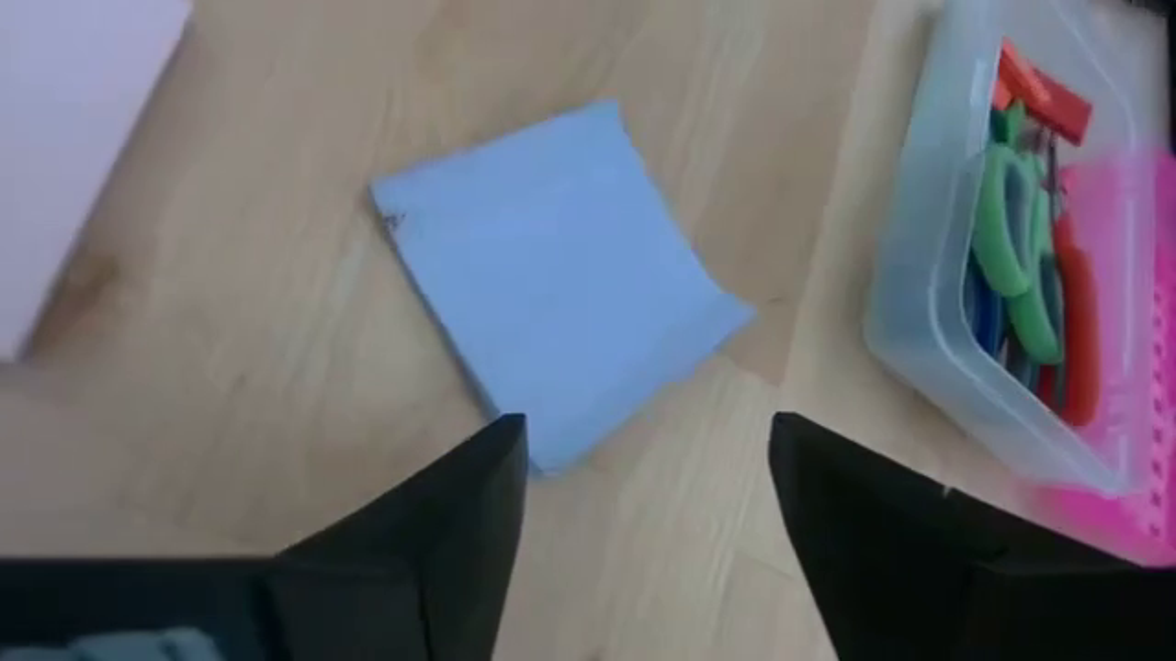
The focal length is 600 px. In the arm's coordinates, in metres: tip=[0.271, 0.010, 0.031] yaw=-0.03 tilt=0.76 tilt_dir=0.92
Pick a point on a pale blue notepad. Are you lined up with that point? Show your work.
Pale blue notepad: pixel (574, 296)
Where the gripper would land, going straight down: (567, 443)
Error right in the picture ≈ 0.003 m
Error up in the picture ≈ 0.036 m
Picture right, in the arm's axes = (cos(yaw), sin(yaw)) = (cos(-0.03), sin(-0.03)) = (1.000, -0.030)
Picture up, in the arm's axes = (-sin(yaw), cos(yaw)) = (0.030, 1.000)
Move = error right · picture right + error up · picture up = 0.003 · (1.000, -0.030) + 0.036 · (0.030, 1.000) = (0.004, 0.036) m
Target = tip + move = (0.271, 0.010) + (0.004, 0.036) = (0.275, 0.046) m
Length of the move = √(0.004² + 0.036²) = 0.036 m
Lined up (within 0.02 m)? 0.036 ≥ 0.02, so no
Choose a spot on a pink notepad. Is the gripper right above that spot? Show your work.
Pink notepad: pixel (87, 48)
Where the gripper would land, going straight down: (567, 443)
Error right in the picture ≈ -0.097 m
Error up in the picture ≈ 0.065 m
Picture right, in the arm's axes = (cos(yaw), sin(yaw)) = (cos(-0.03), sin(-0.03)) = (1.000, -0.030)
Picture up, in the arm's axes = (-sin(yaw), cos(yaw)) = (0.030, 1.000)
Move = error right · picture right + error up · picture up = -0.097 · (1.000, -0.030) + 0.065 · (0.030, 1.000) = (-0.095, 0.068) m
Target = tip + move = (0.271, 0.010) + (-0.095, 0.068) = (0.176, 0.078) m
Length of the move = √((-0.095)² + 0.068²) = 0.117 m
Lined up (within 0.02 m)? 0.117 ≥ 0.02, so no
